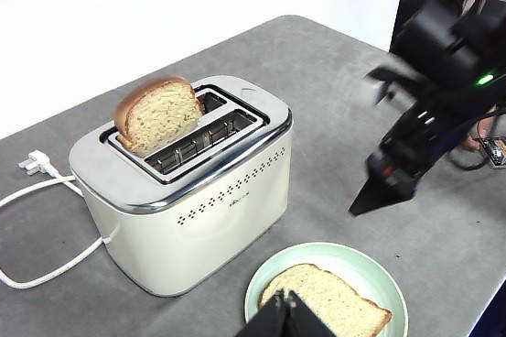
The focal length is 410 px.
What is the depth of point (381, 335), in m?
0.506
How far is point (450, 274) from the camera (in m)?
0.583
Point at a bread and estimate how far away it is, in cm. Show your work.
Position in the image: (352, 316)
Endpoints: (273, 278), (381, 329)
Apparent size = √((381 − 273)² + (329 − 278)²) = 119 px
Real size ≈ 14.9 cm
Depth = focal length × real size ÷ apparent size = 410 × 14.9 ÷ 119 = 51.3 cm
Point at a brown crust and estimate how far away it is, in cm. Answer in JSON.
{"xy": [389, 313], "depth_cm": 51.2}
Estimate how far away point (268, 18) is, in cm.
111.5
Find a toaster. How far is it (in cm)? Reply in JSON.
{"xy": [175, 211], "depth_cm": 41.9}
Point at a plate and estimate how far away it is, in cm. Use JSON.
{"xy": [371, 279], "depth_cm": 55.5}
